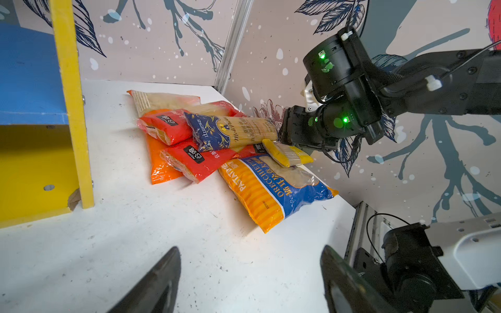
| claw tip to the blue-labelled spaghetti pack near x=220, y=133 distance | 287 millimetres |
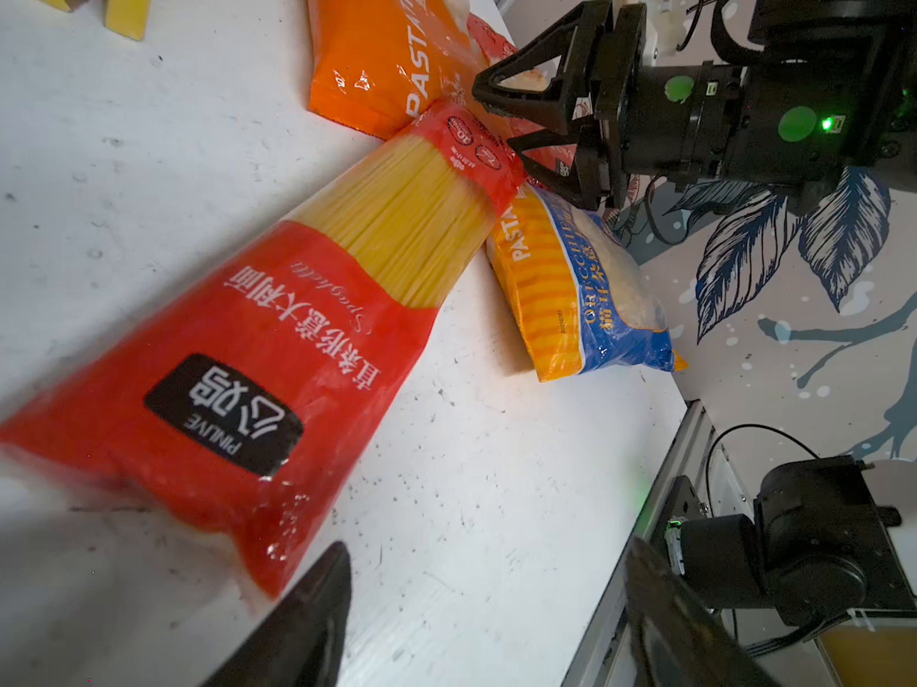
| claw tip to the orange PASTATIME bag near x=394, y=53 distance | 285 millimetres |
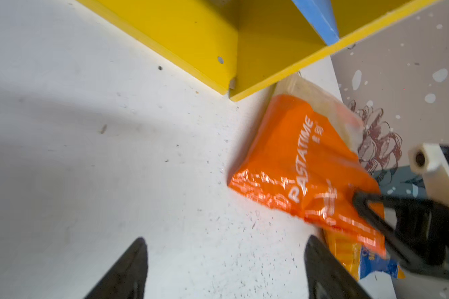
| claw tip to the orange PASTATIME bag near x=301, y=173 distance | 202 millimetres |
